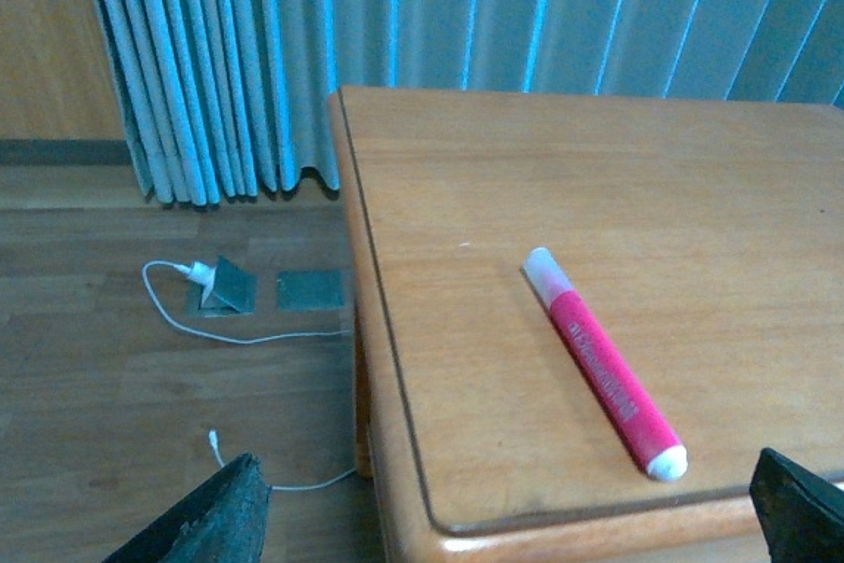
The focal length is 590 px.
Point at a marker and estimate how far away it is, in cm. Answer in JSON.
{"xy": [653, 442], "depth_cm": 22.0}
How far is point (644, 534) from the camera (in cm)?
21.4
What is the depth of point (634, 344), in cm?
28.2
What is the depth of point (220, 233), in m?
1.233
